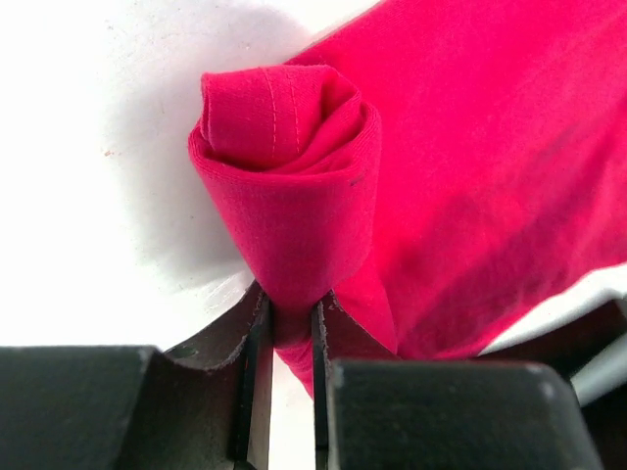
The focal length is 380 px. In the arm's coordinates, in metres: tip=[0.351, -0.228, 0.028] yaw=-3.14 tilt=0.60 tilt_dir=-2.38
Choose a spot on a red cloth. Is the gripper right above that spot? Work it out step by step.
Red cloth: pixel (427, 166)
Spot straight below the gripper: (283, 265)
Gap right in the image ≈ 0.066 m
Gap up in the image ≈ 0.036 m
Image right, in the arm's axes = (cos(yaw), sin(yaw)) = (cos(-3.14), sin(-3.14)) = (-1.000, -0.002)
Image up, in the arm's axes = (-sin(yaw), cos(yaw)) = (0.002, -1.000)
Move = gap right × image right + gap up × image up = 0.066 × (-1.000, -0.002) + 0.036 × (0.002, -1.000) = (-0.066, -0.036) m
Goal = tip + move = (0.351, -0.228) + (-0.066, -0.036) = (0.285, -0.264) m
Distance to move = √((-0.066)² + (-0.036)²) = 0.075 m
Lined up (within 0.02 m)? 0.075 ≥ 0.02, so no
